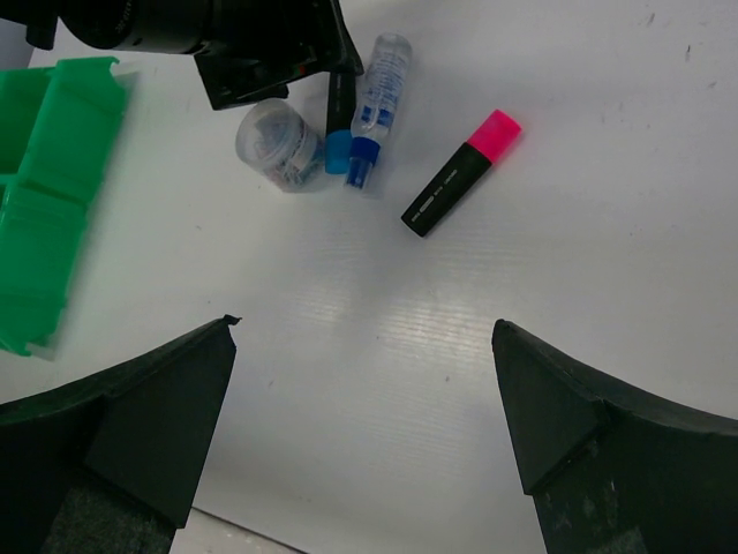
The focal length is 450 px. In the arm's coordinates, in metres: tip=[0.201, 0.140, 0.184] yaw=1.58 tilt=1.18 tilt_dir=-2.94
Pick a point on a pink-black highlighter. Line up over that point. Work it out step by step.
Pink-black highlighter: at (459, 173)
Spot straight below the gripper: (484, 365)
Offset right in the image ~ -0.006 m
Offset up in the image ~ 0.134 m
Image right, in the arm's axes = (cos(yaw), sin(yaw)) = (cos(1.58), sin(1.58)) = (-0.009, 1.000)
Image up, in the arm's axes = (-sin(yaw), cos(yaw)) = (-1.000, -0.009)
Move = offset right * image right + offset up * image up = -0.006 * (-0.009, 1.000) + 0.134 * (-1.000, -0.009) = (-0.134, -0.007) m
Goal = tip + move = (0.201, 0.140) + (-0.134, -0.007) = (0.067, 0.133) m
Distance to move = sqrt((-0.134)**2 + (-0.007)**2) = 0.134 m
Lined up to begin with (within 0.02 m)? 0.134 >= 0.02, so no
